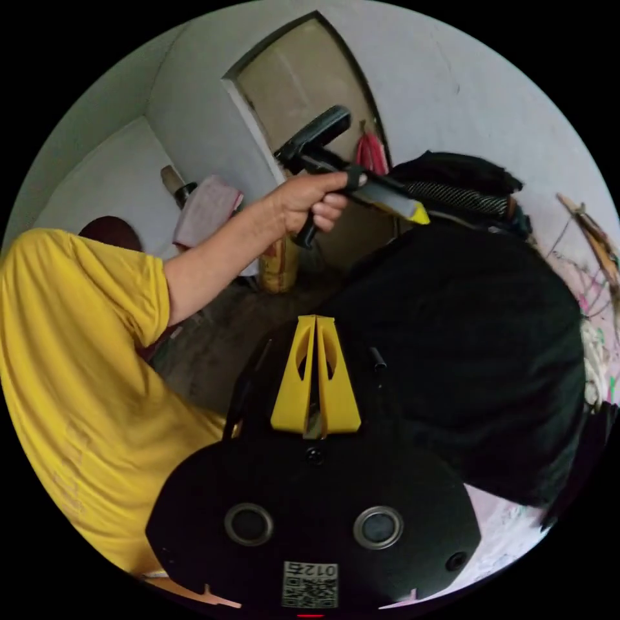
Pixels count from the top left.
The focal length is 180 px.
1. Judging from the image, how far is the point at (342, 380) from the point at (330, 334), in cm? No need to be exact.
3 centimetres.
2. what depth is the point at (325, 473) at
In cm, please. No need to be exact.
4 centimetres.
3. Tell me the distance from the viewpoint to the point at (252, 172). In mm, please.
1143 millimetres.
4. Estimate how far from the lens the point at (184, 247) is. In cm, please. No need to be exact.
96 centimetres.
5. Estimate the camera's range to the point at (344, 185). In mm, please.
203 millimetres.
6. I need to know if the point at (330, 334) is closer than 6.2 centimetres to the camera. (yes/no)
No.
